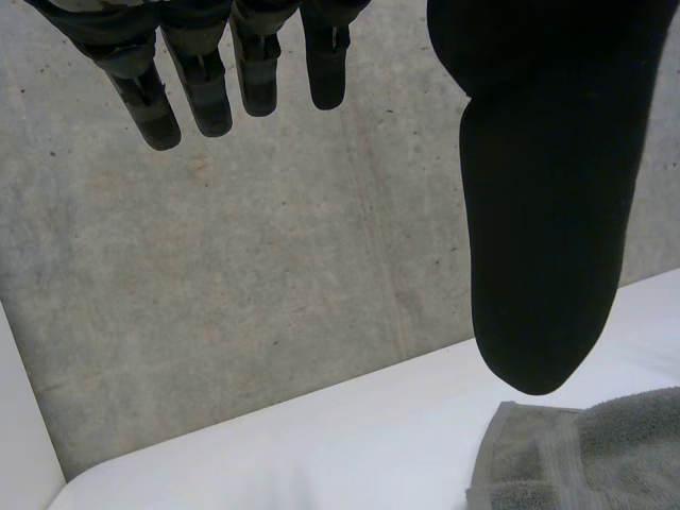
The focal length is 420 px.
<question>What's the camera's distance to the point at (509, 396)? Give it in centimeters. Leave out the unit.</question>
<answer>55.9</answer>
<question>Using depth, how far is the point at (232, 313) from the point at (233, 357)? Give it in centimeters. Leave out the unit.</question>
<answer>7.1</answer>
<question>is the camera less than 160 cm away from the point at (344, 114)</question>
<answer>Yes.</answer>
